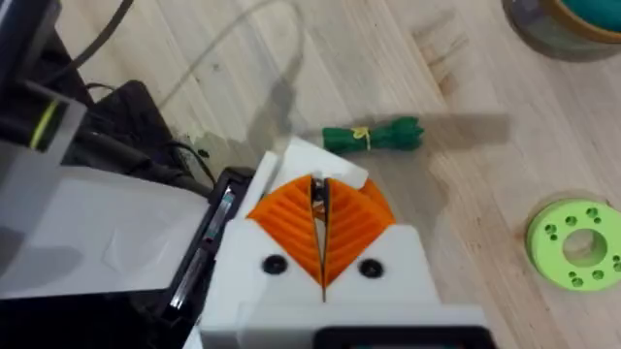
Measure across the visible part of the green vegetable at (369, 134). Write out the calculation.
Actual span: about 9.8 cm
Endpoints: (322, 137), (423, 132)
Span in pixels = sqrt((423 - 322)^2 + (137 - 132)^2) = 101 px
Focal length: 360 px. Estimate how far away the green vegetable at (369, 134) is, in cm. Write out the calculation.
Depth = focal length * actual span / span in pixels = 360 * 9.8 / 101 = 34.9 cm
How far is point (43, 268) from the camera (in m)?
0.152
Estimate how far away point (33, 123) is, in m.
0.132
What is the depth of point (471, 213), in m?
0.367
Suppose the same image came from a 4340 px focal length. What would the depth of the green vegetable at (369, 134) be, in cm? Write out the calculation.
Depth = focal length * actual span / span in pixels = 4340 * 9.8 / 101 = 421.1 cm
